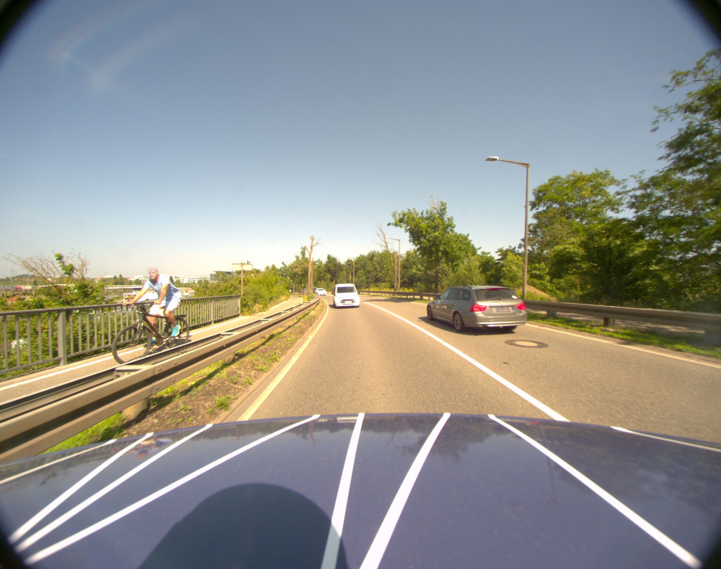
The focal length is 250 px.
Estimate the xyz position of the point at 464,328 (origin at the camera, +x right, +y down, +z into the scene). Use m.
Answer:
(2.90, 1.17, 7.20)

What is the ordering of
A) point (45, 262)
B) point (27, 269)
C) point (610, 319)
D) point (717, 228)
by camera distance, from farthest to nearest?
point (45, 262) > point (27, 269) > point (717, 228) > point (610, 319)

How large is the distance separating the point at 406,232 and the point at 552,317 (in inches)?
636

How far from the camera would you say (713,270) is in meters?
7.77

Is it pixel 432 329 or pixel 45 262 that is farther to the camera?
pixel 45 262

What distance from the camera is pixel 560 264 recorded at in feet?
61.3

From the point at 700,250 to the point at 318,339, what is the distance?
11.7 metres

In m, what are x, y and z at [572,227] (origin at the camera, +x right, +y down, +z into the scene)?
(20.94, -6.01, 25.23)

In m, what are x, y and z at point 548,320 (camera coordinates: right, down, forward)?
(4.12, 0.72, 5.59)

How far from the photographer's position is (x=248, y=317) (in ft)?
38.6

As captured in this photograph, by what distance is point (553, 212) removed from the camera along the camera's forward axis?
24.3m

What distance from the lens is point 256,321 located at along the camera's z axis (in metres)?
11.3

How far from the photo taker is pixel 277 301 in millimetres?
22405

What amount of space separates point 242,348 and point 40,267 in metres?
9.89

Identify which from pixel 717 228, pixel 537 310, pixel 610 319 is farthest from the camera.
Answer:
pixel 717 228

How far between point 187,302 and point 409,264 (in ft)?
137

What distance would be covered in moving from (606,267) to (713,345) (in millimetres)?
7293

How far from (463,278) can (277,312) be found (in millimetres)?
20093

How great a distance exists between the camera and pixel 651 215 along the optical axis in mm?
9429

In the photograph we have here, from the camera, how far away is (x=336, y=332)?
9229mm

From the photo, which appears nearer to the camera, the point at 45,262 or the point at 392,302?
the point at 45,262

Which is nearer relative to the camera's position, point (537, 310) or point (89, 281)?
point (537, 310)

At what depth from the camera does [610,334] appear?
6.58 metres
